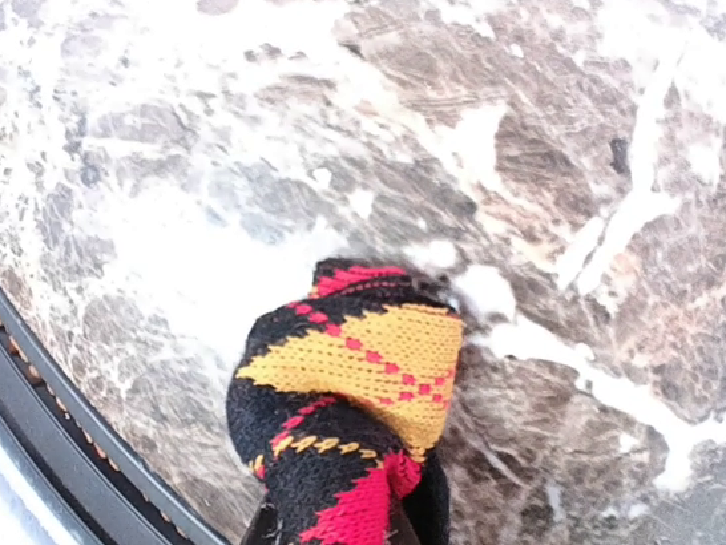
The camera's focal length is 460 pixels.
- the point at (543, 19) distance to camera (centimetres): 9.1
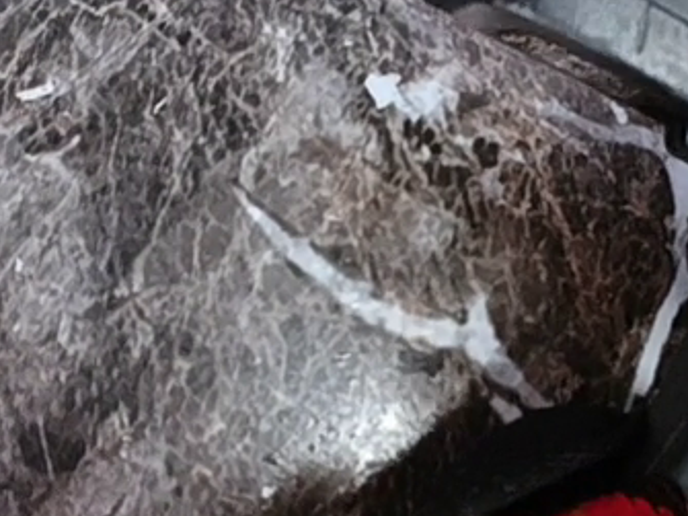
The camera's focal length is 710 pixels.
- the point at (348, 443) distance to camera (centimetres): 11.2
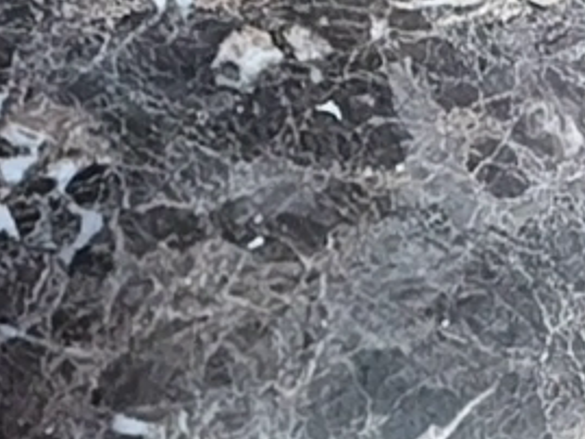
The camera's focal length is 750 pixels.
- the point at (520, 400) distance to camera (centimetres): 18.0
